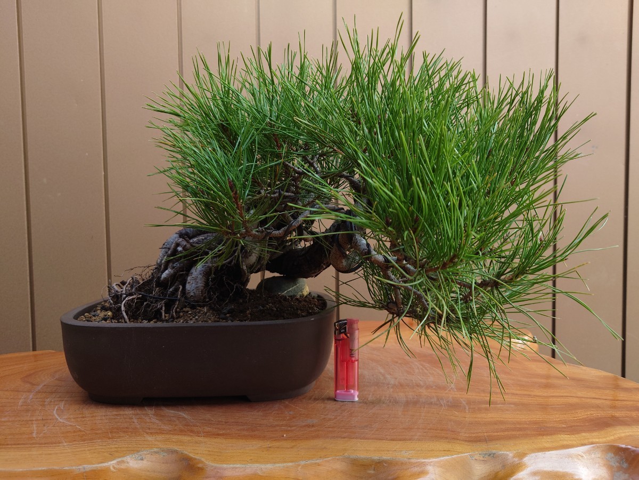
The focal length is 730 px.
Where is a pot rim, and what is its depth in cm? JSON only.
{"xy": [171, 324], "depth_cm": 68.9}
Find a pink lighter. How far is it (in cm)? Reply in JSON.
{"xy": [346, 359], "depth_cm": 72.5}
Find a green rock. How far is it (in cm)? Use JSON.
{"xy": [284, 286], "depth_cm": 81.0}
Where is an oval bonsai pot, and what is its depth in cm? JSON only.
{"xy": [198, 357], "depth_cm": 69.5}
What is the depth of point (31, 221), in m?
1.056
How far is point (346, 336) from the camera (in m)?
0.738
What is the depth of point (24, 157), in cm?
104.9
